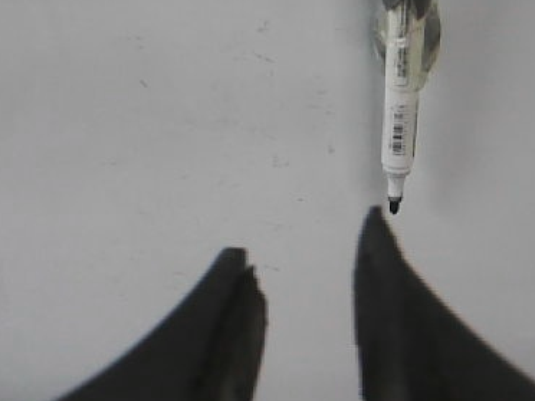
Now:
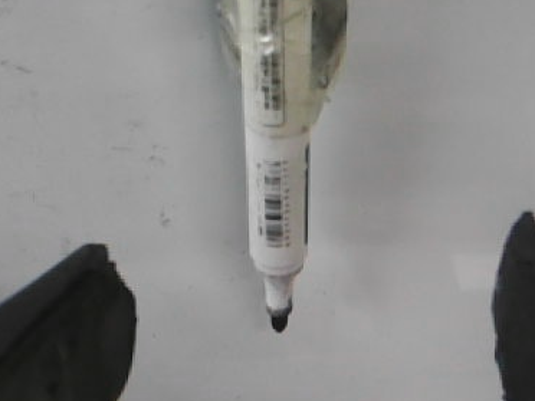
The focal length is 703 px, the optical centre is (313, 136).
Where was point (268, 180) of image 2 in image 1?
[396, 115]
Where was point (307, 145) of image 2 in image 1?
[417, 99]
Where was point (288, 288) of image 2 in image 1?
[401, 184]
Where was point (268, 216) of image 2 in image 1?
[394, 136]
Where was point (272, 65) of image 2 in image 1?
[403, 53]
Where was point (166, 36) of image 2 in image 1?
[343, 45]
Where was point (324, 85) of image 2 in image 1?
[427, 69]
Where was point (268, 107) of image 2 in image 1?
[399, 75]
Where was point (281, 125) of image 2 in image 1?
[405, 85]
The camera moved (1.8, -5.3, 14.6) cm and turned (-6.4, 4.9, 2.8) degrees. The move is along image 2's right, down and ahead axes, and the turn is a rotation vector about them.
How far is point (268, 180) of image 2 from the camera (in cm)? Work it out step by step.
In image 1: (396, 115)
Lens distortion: small
Without the rotation = (396, 115) rotated by (6.4, -4.9, -2.8) degrees = (333, 34)
Disparity in y = 34 - 180 = -146 px
Pixels from centre = 34 - 136 = -102 px
Depth = (focal length * move down - pixels from centre * move ahead) / disparity = (703 * (-5.3) - (-102) * 14.6) / (-146) = (-3725.9 - (-1489.2)) / (-146) = -2236.7 / (-146) = 15.3 cm
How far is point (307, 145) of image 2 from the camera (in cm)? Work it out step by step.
In image 1: (417, 99)
Lens distortion: small
Without the rotation = (417, 99) rotated by (6.4, -4.9, -2.8) degrees = (353, 17)
Disparity in y = 17 - 145 = -128 px
Pixels from centre = 17 - 136 = -119 px
Depth = (focal length * move down - pixels from centre * move ahead) / disparity = (703 * (-5.3) - (-119) * 14.6) / (-128) = (-3725.9 - (-1737.4)) / (-128) = -1988.5 / (-128) = 15.5 cm
